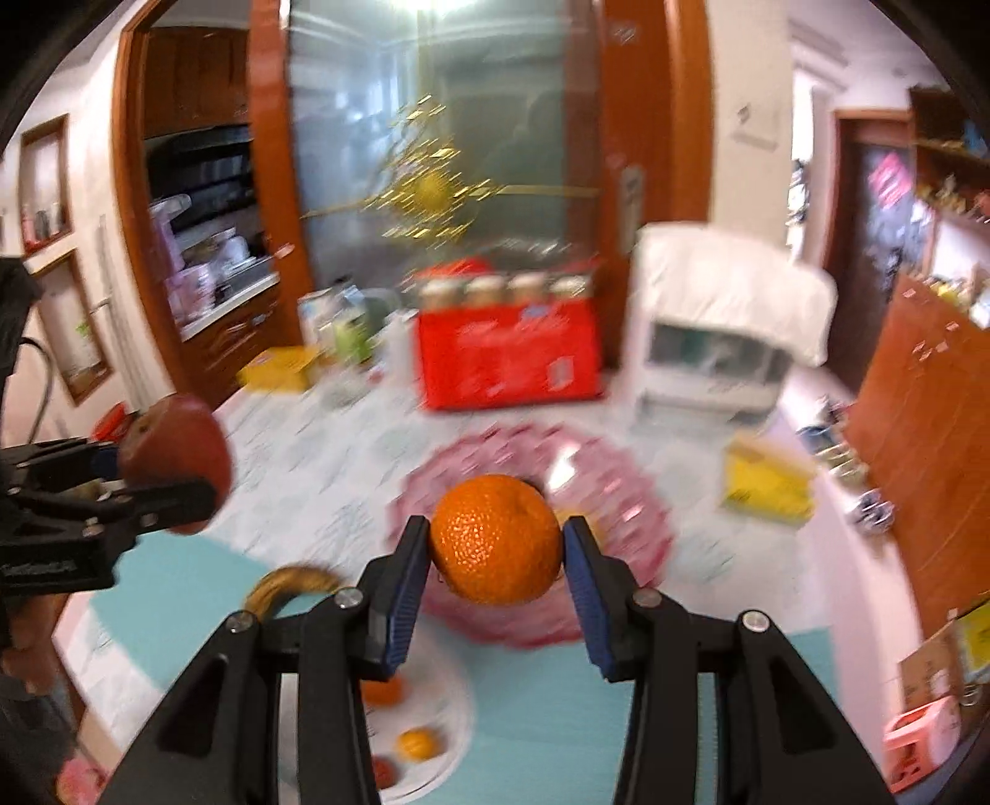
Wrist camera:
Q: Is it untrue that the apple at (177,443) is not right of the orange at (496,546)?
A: no
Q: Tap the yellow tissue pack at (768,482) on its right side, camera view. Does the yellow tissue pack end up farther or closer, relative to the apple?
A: closer
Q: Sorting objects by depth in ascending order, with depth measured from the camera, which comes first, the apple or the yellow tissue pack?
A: the apple
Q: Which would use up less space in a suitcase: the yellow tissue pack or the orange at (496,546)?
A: the orange
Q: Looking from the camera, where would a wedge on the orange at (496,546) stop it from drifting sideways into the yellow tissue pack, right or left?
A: right
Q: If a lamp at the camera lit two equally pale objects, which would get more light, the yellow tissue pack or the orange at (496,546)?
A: the orange
